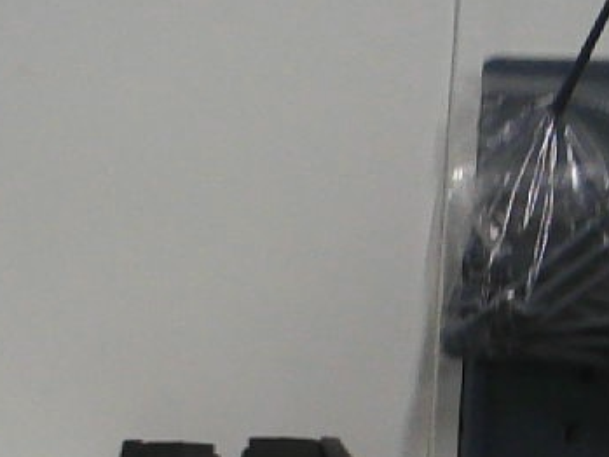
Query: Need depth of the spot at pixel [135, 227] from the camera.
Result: 815 millimeters
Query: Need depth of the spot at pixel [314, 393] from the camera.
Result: 834 millimeters
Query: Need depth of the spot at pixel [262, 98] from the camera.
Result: 815 millimeters
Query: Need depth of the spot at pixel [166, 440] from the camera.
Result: 813 millimeters
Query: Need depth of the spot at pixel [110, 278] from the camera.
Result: 817 millimeters
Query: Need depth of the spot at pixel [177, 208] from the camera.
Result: 816 millimeters
